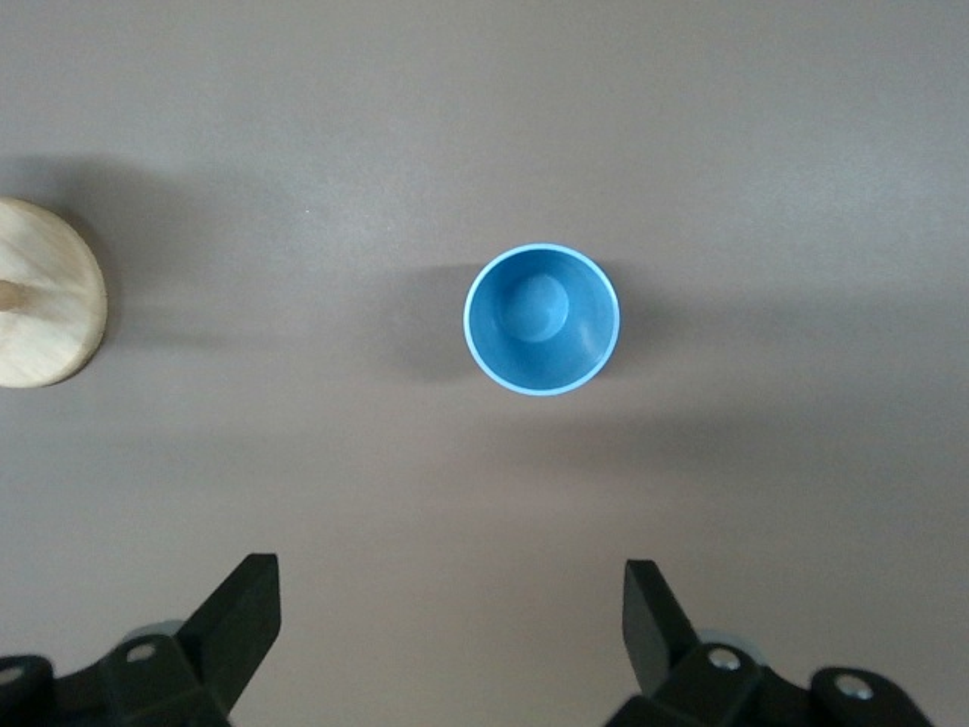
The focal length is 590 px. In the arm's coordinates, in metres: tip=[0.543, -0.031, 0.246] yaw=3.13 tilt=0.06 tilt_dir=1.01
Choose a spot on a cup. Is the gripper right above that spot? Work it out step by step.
Cup: pixel (542, 320)
Spot straight below the gripper: (485, 408)
Gap right in the image: about 0.040 m
Gap up in the image: about 0.061 m
Image right, in the arm's axes = (cos(yaw), sin(yaw)) = (cos(3.13), sin(3.13)) = (-1.000, 0.012)
Image up, in the arm's axes = (-sin(yaw), cos(yaw)) = (-0.012, -1.000)
Move = gap right * image right + gap up * image up = 0.040 * (-1.000, 0.012) + 0.061 * (-0.012, -1.000) = (-0.041, -0.061) m
Target = tip + move = (0.543, -0.031) + (-0.041, -0.061) = (0.502, -0.092) m
Length of the move = sqrt((-0.041)^2 + (-0.061)^2) = 0.073 m
Lined up (within 0.02 m)? 0.073 >= 0.02, so no
